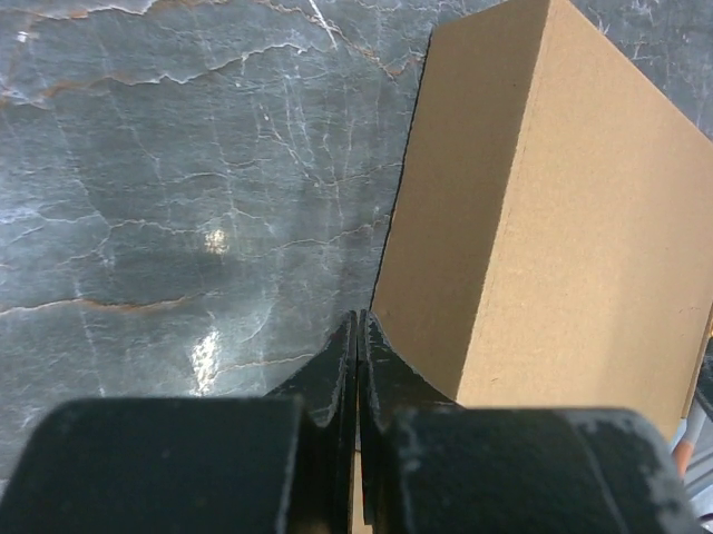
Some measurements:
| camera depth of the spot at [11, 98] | 12.1cm |
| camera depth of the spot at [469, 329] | 15.8cm |
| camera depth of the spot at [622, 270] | 21.8cm |
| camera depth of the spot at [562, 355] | 19.8cm |
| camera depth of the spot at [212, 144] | 15.3cm |
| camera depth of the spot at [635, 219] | 21.7cm |
